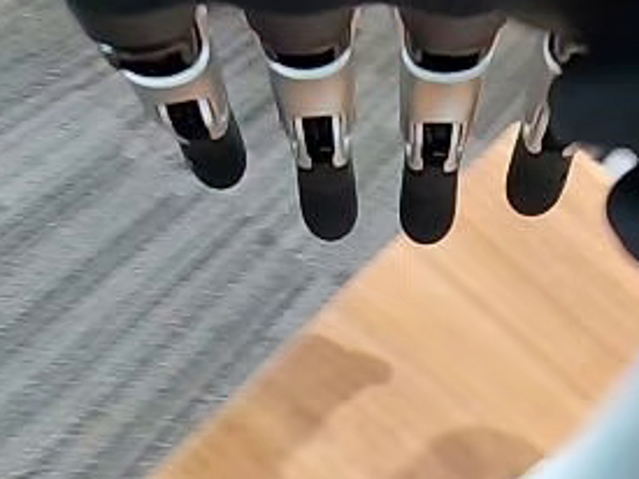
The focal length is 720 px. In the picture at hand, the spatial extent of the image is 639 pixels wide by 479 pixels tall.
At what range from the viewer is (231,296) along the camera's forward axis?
0.648 m

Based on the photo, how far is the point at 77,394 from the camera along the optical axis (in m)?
0.546

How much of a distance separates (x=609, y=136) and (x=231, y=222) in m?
0.657

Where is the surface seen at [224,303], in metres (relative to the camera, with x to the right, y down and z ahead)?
(-0.081, 0.056, 0.641)

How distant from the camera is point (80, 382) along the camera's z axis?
0.553 metres

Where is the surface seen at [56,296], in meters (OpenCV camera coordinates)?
(-0.202, 0.048, 0.596)

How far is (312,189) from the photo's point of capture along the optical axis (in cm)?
17.8

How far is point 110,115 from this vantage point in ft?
2.428

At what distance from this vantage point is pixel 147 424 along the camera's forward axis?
1.790 feet

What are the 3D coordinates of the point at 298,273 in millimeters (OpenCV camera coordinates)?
(-19, 32, 688)

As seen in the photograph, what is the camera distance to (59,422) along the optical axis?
528mm

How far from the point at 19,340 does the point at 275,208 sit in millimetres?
267

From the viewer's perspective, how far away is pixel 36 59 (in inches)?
29.75

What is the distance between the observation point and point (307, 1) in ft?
0.254

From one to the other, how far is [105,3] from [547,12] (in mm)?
50
